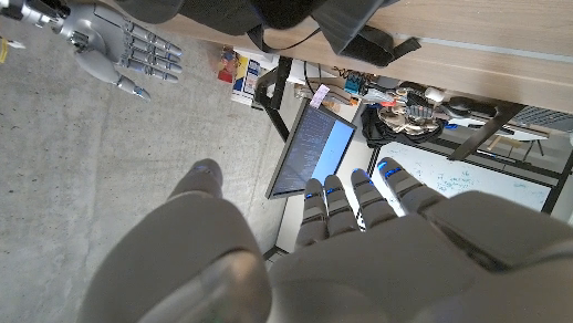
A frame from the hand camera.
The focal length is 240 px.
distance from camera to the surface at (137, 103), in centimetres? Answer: 102.8 centimetres
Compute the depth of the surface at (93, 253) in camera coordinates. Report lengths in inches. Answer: 40.9 inches
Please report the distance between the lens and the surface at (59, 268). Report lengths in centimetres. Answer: 93.9 centimetres
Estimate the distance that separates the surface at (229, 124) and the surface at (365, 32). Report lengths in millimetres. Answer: 1225 millimetres
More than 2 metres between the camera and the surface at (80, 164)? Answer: no
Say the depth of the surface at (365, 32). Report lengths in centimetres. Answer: 43.7 centimetres
